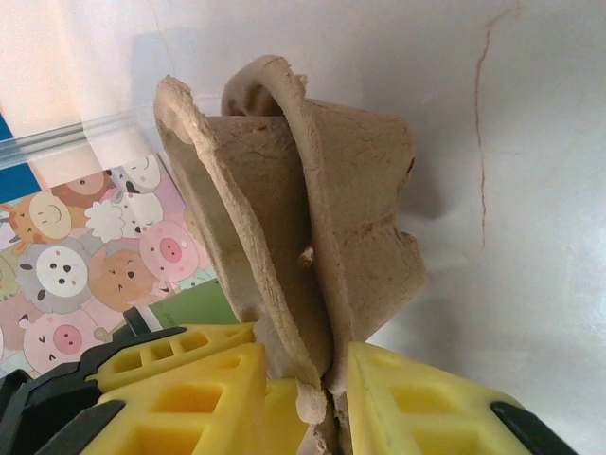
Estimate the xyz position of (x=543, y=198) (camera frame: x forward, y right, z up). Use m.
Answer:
(0.112, 0.073, 0.009)

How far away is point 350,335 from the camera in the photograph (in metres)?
0.095

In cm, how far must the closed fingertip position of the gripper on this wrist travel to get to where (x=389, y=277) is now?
3.9

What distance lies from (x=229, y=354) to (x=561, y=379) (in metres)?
0.123

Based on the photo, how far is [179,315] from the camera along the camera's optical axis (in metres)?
0.244

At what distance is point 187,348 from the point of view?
147 millimetres

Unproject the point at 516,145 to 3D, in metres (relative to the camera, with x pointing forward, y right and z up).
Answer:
(0.112, 0.065, 0.025)

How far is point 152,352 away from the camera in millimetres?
143

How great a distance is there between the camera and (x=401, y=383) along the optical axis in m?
0.071

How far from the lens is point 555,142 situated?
103 millimetres

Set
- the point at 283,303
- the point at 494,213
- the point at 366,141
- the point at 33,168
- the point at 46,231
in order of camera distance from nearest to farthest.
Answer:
the point at 283,303, the point at 366,141, the point at 494,213, the point at 46,231, the point at 33,168

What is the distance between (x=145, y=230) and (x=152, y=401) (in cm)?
36.1

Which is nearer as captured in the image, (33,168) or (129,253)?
(129,253)

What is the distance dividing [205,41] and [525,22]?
193 mm

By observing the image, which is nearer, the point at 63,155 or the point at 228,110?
the point at 228,110

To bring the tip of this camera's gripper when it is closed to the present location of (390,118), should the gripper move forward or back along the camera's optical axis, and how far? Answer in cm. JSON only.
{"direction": "forward", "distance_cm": 2.5}

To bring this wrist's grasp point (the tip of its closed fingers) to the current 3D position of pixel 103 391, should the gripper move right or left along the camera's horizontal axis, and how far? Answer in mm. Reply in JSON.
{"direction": "left", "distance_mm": 67}

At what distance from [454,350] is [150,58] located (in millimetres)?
325

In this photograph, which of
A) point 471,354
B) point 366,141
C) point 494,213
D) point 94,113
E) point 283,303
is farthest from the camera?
point 94,113

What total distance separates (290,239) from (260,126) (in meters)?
0.029

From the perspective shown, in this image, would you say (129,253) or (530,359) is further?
(129,253)

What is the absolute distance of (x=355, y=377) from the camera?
79 millimetres

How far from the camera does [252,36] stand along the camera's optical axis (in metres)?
0.194

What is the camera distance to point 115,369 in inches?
5.23

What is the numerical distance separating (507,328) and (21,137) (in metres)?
0.981

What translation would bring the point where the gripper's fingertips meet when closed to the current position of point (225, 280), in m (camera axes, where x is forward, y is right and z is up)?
(0.073, -0.035, 0.010)

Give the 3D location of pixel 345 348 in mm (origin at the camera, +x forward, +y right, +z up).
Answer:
(92, 11, -30)
